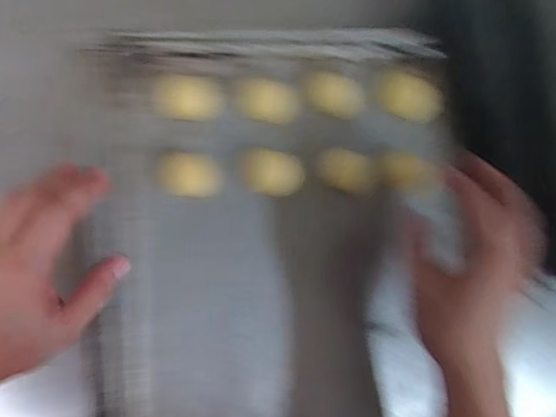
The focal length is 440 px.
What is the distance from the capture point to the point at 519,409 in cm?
177.4

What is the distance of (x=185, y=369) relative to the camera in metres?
0.387

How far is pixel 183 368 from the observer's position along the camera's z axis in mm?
387

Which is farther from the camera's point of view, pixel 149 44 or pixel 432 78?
pixel 432 78

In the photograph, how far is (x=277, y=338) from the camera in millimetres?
399

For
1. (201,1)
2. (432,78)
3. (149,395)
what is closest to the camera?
(149,395)

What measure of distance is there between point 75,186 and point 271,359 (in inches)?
8.85

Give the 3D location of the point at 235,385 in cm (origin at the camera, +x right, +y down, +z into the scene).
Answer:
(-3.8, 15.8, 39.1)

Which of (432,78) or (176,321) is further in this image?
(432,78)

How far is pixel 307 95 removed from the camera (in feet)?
1.379

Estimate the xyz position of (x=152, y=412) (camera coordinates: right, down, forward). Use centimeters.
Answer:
(-10.8, 17.5, 37.2)

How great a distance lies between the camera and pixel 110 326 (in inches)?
14.69

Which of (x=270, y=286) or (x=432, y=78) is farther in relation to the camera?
(x=432, y=78)

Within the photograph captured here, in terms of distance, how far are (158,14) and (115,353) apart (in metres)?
0.399

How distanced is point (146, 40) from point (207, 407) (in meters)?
0.339

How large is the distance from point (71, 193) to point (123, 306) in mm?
131

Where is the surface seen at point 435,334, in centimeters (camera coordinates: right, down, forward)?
(11.6, 9.3, 33.8)

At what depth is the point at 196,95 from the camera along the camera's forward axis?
40.1cm

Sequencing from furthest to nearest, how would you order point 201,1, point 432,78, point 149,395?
point 201,1, point 432,78, point 149,395

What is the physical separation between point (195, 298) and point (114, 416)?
119 mm

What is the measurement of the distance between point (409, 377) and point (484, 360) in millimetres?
114

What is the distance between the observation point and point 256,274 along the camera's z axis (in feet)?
1.324

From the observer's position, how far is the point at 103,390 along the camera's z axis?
0.368 meters
